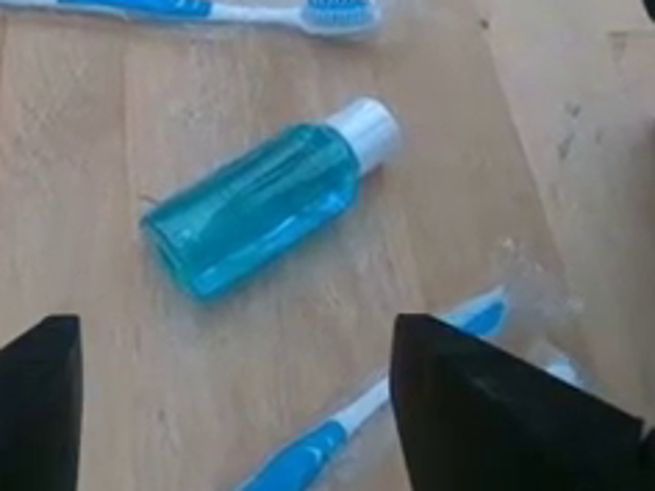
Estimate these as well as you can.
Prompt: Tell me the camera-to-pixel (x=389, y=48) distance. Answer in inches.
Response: approx. 13.8 in

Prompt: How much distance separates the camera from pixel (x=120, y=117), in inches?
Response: approx. 12.4 in

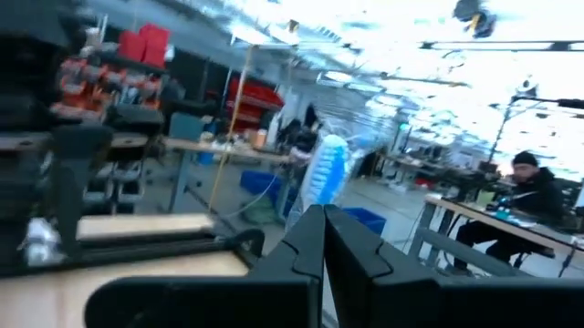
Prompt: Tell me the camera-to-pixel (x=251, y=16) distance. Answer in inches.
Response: approx. 184.4 in

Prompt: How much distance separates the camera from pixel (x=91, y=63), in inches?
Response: approx. 67.5 in

